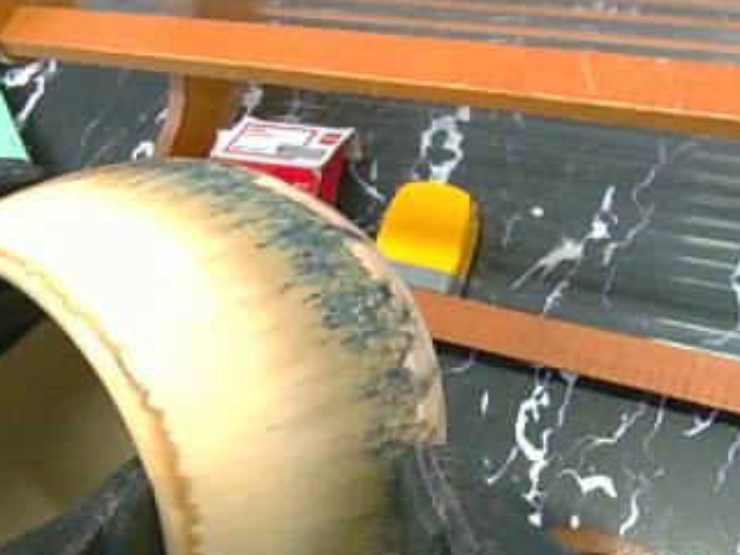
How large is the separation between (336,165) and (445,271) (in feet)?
0.28

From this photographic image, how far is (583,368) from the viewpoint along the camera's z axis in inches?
14.87

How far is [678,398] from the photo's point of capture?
1.252 ft

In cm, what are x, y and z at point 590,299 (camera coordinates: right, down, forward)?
(9.9, 1.0, 41.2)

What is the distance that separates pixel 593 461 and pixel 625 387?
3.5 cm

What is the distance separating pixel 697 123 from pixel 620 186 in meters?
0.17

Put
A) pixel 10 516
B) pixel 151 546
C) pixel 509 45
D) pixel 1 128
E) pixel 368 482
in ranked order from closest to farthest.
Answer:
pixel 151 546 → pixel 368 482 → pixel 10 516 → pixel 509 45 → pixel 1 128

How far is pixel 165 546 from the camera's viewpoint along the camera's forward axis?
4.51 inches

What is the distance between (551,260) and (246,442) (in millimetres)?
325

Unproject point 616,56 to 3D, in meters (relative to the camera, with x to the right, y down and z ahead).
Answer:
(0.072, -0.064, 0.273)

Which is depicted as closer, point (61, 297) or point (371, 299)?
point (61, 297)

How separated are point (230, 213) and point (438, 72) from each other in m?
0.17

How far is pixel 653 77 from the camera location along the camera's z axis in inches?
10.46

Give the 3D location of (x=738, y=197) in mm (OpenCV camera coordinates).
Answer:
(162, -34, 407)

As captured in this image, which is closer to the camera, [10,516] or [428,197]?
[10,516]

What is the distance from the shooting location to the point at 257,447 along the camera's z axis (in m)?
0.12

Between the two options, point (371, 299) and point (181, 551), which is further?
point (371, 299)

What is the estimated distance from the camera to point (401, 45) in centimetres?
30.2

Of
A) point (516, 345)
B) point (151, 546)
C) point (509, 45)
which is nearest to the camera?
point (151, 546)

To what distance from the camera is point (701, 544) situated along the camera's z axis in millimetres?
356

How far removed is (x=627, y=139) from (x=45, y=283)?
0.36 meters

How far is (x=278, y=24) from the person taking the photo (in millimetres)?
324

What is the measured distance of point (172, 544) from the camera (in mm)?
113
